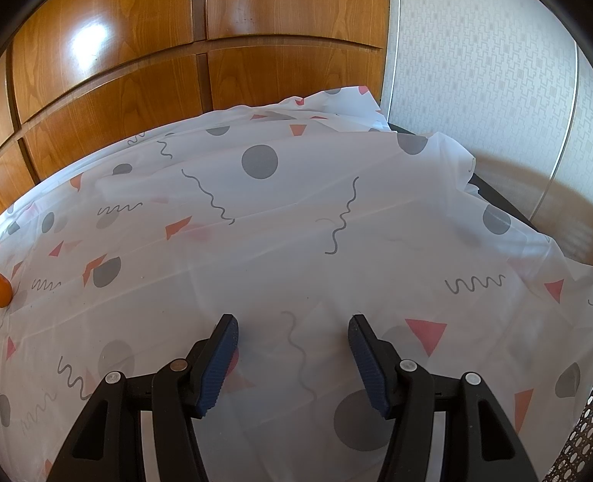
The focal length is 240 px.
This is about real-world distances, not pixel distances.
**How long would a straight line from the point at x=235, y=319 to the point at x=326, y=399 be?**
roughly 5.9 cm

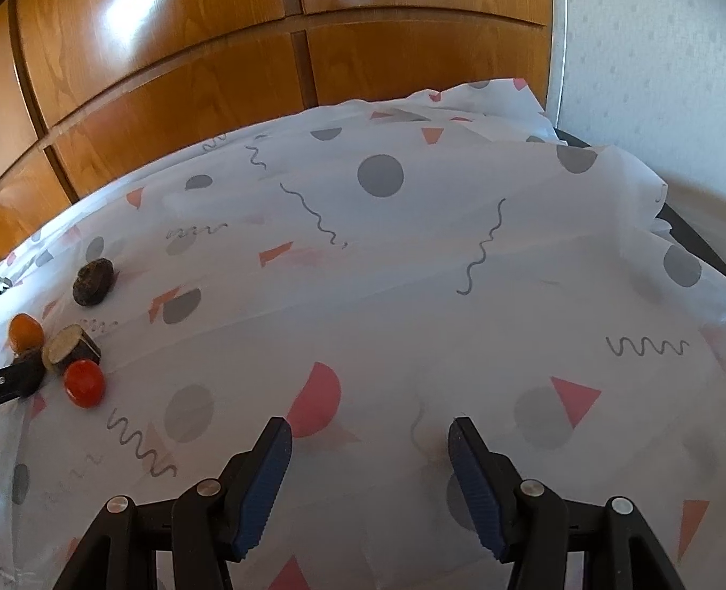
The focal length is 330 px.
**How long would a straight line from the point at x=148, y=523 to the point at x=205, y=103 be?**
roughly 44.0 cm

